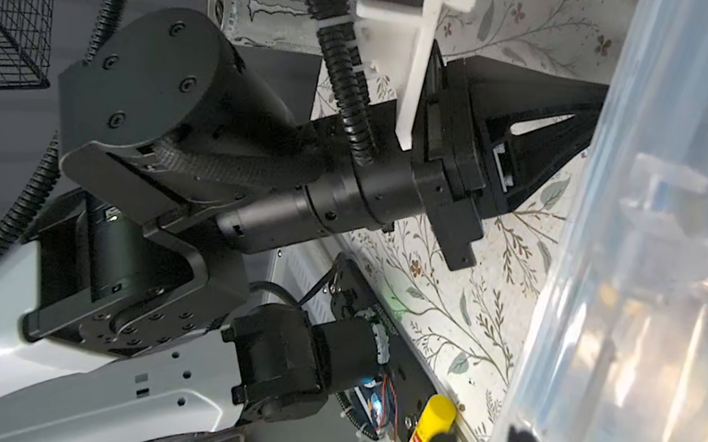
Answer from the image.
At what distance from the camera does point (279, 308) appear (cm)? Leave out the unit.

52.1

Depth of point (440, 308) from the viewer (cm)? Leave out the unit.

47.7

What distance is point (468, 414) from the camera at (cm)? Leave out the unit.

45.0

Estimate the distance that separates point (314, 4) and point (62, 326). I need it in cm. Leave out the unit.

17.3

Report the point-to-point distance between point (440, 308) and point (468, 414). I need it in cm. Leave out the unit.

8.4

